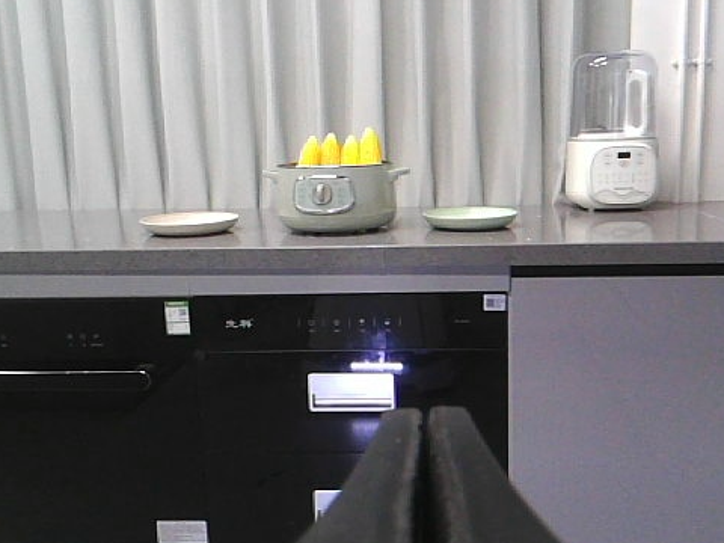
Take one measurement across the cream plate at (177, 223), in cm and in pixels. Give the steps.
Physical size: about 17.3 cm
Edges: (145, 226), (237, 220)
Apparent size = sqrt((237 - 145)^2 + (226 - 220)^2) = 92 px
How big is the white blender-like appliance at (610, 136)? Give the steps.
Physical size: about 35.0 cm
Edges: (610, 53), (610, 207)
Apparent size = 207 - 53 = 154 px
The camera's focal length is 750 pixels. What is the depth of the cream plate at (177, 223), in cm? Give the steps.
Distance from the camera = focal length * physical size / apparent size = 750 * 17.3 / 92 = 141.0 cm
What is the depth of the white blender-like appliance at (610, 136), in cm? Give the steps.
Distance from the camera = focal length * physical size / apparent size = 750 * 35.0 / 154 = 170.5 cm
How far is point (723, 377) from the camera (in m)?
1.363
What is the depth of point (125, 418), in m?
1.427
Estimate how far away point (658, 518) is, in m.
1.430
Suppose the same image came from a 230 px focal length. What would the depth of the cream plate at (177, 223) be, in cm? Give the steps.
Distance from the camera = focal length * physical size / apparent size = 230 * 17.3 / 92 = 43.2 cm
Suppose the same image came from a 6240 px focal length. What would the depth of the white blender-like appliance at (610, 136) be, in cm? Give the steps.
Distance from the camera = focal length * physical size / apparent size = 6240 * 35.0 / 154 = 1418.2 cm
